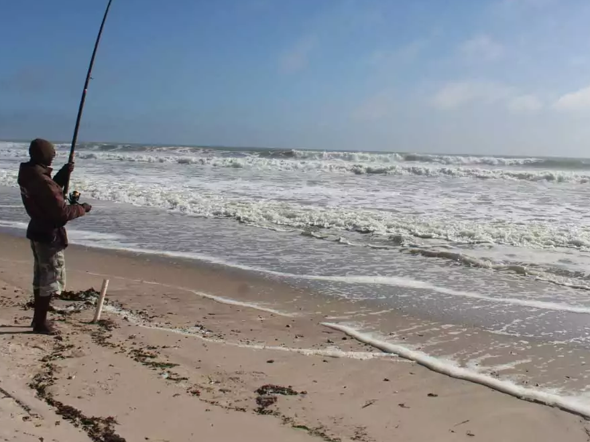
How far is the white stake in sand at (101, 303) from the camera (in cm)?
462.9
